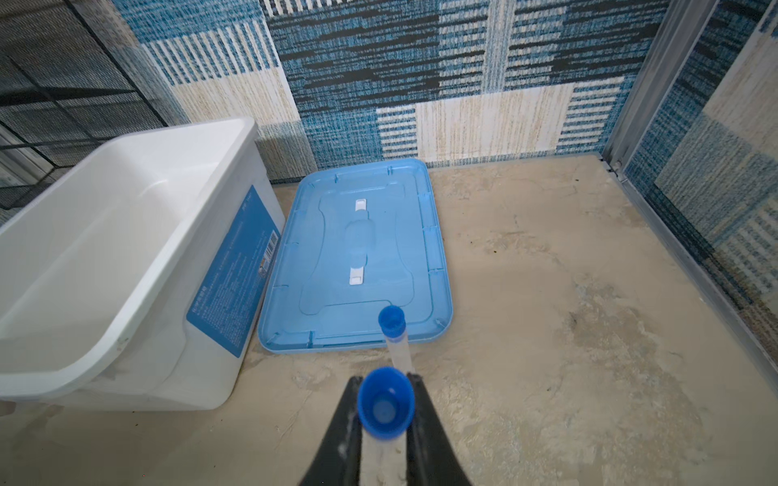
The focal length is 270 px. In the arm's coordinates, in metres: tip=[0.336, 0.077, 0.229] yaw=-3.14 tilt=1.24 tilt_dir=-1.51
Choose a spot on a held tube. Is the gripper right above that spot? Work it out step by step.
Held tube: at (385, 410)
Where the gripper would land: (381, 396)
Error right in the picture: about 0.003 m
Error up in the picture: about -0.007 m
Picture right, in the arm's axes = (cos(yaw), sin(yaw)) = (cos(-3.14), sin(-3.14)) = (-1.000, -0.002)
Picture up, in the arm's axes = (-sin(yaw), cos(yaw)) = (0.002, -1.000)
Move = error right * picture right + error up * picture up = 0.003 * (-1.000, -0.002) + (-0.007) * (0.002, -1.000) = (-0.003, 0.007) m
Goal = tip + move = (0.336, 0.077) + (-0.003, 0.007) = (0.333, 0.084) m
Length of the move = sqrt((-0.003)^2 + 0.007^2) = 0.008 m
Lined up (within 0.02 m)? 0.008 < 0.02, so yes
